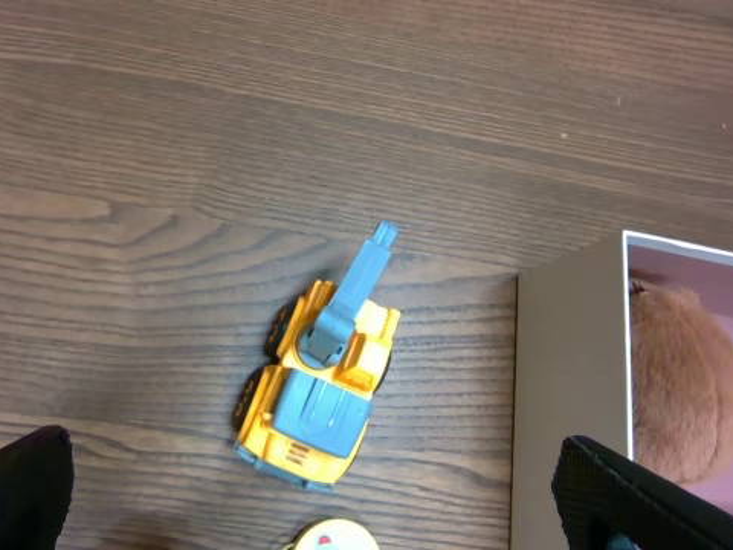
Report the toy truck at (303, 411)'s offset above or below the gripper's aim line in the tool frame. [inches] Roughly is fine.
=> 3 inches down.
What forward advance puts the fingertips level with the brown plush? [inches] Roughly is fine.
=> 5 inches.
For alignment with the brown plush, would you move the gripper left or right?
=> Right.
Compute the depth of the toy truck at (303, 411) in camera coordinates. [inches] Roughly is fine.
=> 8 inches.
